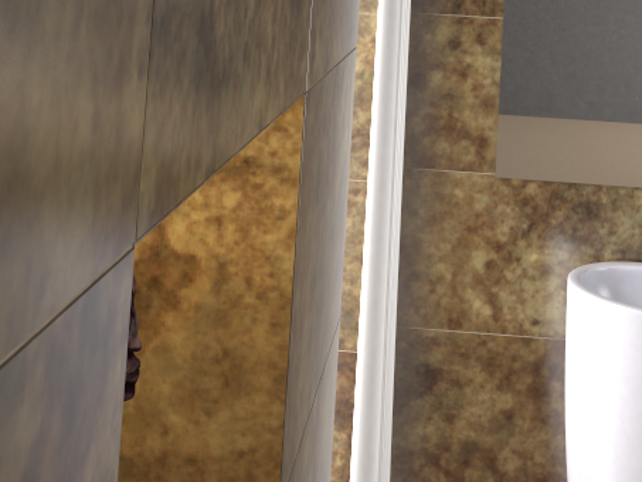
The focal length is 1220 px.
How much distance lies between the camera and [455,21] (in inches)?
111

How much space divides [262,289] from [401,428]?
195cm

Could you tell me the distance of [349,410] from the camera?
2827mm

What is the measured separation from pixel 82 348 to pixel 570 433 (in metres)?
2.36

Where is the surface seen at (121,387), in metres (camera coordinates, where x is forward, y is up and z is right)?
(0.53, -0.05, -0.08)

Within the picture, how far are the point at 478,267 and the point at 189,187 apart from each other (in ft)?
7.74

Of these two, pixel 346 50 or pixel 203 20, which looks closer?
pixel 203 20

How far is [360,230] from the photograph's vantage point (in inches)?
108

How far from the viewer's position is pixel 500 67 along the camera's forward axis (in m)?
2.83

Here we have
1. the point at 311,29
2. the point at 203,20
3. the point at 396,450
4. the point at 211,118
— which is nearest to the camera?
the point at 203,20

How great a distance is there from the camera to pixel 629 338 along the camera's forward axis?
2.52 m

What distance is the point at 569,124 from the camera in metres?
2.84

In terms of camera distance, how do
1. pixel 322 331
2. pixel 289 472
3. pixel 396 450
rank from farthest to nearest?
pixel 396 450
pixel 322 331
pixel 289 472

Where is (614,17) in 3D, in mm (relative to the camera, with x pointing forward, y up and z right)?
(2774, 489, 672)

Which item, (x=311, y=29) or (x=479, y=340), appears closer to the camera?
(x=311, y=29)

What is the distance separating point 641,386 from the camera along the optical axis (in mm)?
2524

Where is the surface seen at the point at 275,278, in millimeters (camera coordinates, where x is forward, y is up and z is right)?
(1129, -30, -39)

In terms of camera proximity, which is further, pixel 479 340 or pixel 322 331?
pixel 479 340

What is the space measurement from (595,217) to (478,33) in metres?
0.49

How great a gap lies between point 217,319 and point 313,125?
0.63ft

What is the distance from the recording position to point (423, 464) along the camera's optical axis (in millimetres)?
3047

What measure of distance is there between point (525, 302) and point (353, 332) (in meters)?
0.43

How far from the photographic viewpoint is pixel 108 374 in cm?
51
